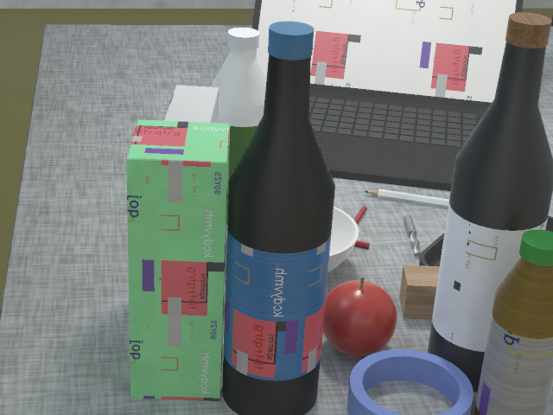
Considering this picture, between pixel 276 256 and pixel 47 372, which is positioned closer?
pixel 276 256

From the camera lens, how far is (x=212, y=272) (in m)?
0.76

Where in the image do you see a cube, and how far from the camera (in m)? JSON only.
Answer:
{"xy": [418, 291], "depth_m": 0.919}

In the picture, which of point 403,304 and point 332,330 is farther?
point 403,304

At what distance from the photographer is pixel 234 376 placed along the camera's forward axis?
2.589ft

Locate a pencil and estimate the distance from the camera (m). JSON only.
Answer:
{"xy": [409, 198], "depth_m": 1.132}

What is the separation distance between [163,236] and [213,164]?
2.68 inches

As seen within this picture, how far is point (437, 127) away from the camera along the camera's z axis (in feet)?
4.25

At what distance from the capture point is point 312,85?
1389mm

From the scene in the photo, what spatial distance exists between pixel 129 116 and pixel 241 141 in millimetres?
354

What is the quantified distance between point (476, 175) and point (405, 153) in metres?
0.46

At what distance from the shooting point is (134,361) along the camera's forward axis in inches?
31.29

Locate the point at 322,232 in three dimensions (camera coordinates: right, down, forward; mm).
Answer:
(33, 17, 733)

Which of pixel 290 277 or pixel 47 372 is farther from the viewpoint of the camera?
pixel 47 372

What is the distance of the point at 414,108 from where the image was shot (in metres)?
1.35

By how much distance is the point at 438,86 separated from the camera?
4.494ft

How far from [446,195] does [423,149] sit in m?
0.10

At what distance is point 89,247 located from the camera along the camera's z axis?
1015mm

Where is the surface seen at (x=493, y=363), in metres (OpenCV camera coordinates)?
(0.161, 0.115, 0.766)
